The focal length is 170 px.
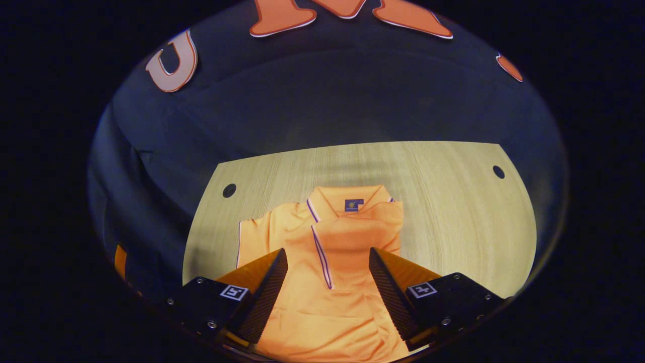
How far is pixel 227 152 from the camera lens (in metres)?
0.502

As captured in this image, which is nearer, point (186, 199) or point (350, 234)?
point (350, 234)

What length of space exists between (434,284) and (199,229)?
0.555 meters

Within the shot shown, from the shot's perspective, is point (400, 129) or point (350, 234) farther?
point (400, 129)

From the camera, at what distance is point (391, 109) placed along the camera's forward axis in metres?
0.311

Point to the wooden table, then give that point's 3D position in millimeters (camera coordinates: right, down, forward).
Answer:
(453,211), at (292, 65, 270)

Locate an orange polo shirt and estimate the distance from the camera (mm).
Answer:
[332,282], 233 mm

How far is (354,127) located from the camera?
38.5 cm

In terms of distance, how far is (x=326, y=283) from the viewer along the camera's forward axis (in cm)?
23.3

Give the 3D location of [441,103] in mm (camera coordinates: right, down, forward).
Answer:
(275, -218, 252)

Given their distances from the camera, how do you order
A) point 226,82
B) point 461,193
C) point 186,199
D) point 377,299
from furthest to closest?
point 186,199 → point 461,193 → point 226,82 → point 377,299

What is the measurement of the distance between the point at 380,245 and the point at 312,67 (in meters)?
0.400

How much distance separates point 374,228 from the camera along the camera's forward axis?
285mm

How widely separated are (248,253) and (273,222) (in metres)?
0.104

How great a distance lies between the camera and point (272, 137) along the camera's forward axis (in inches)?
17.14

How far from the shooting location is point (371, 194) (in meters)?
0.344

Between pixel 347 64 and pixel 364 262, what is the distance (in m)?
0.412

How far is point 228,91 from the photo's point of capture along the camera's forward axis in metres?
0.265

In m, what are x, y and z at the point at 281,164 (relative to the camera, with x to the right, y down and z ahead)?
(-0.125, -0.072, 0.470)
